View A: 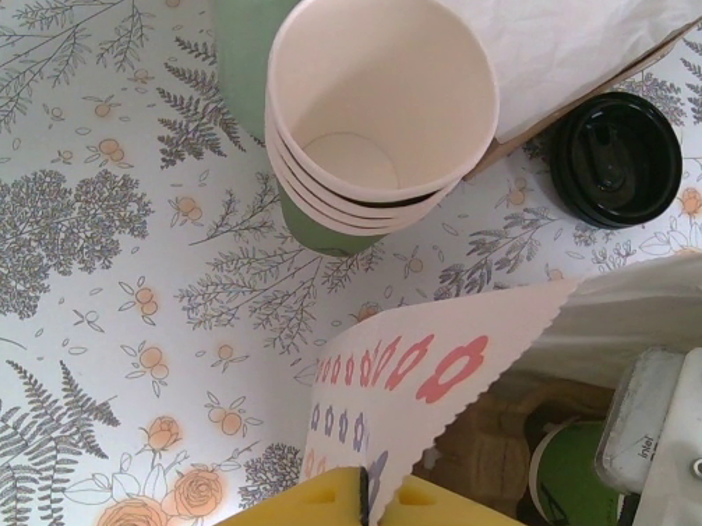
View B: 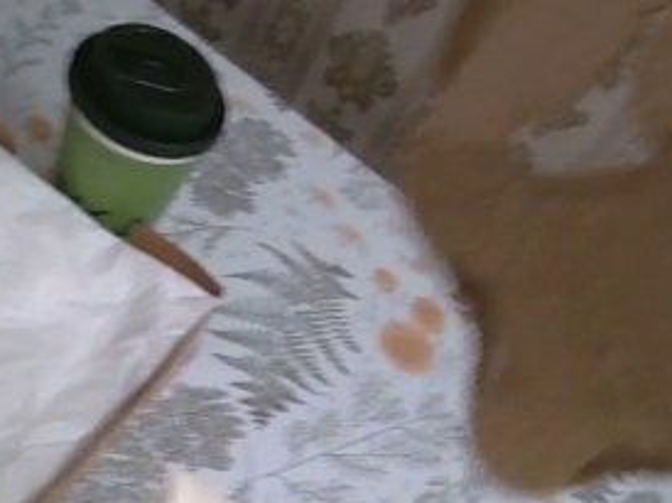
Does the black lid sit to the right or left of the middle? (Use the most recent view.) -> left
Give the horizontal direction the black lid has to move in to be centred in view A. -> left
